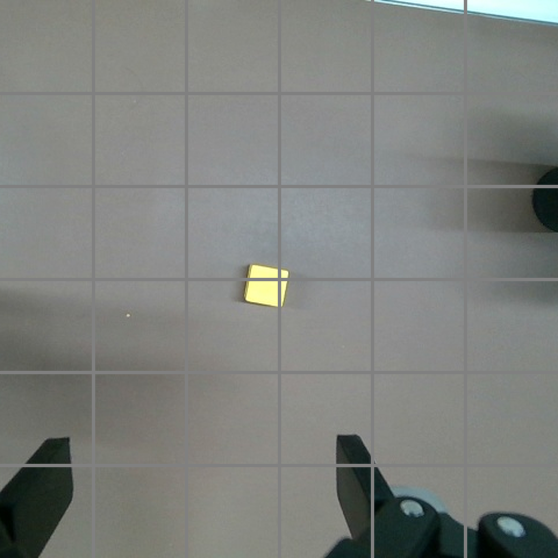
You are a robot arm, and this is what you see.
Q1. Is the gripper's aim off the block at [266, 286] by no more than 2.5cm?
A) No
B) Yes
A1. A)

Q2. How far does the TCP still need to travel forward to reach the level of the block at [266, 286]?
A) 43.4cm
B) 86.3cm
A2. A)

